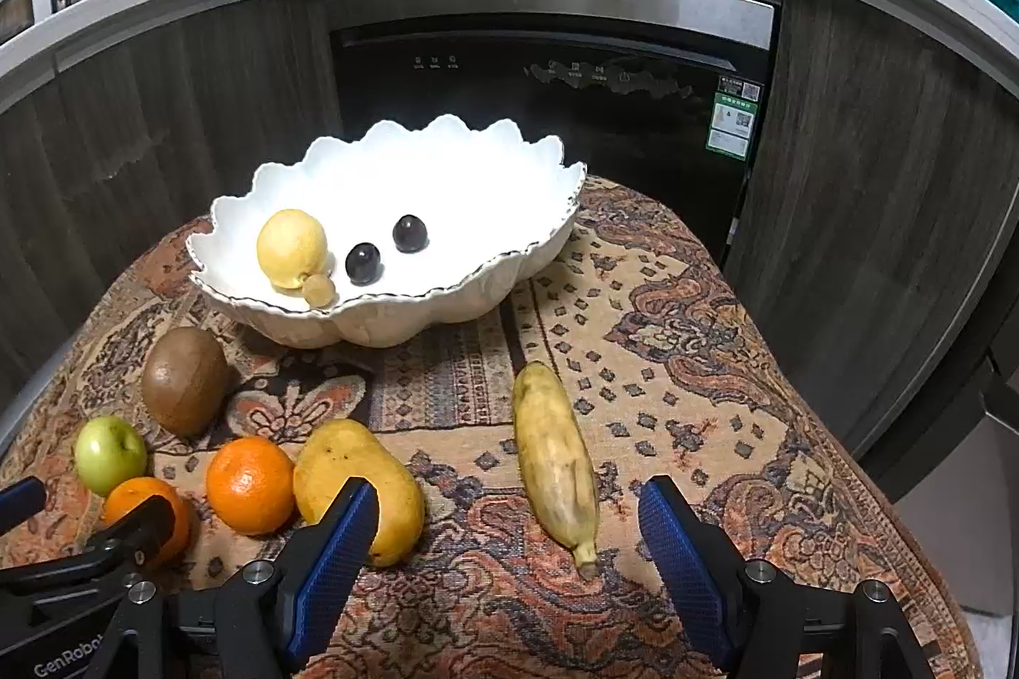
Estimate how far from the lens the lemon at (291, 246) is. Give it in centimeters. Roughly 26.4 cm from the viewpoint.
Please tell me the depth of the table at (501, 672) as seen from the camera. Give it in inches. Somewhere near 5.4 in.
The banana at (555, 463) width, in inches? Somewhere near 1.2 in.
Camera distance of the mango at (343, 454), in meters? I'd say 0.173 m.
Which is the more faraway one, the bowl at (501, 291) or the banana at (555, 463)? The more distant is the bowl.
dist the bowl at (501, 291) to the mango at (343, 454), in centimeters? It comes to 11.1 cm.
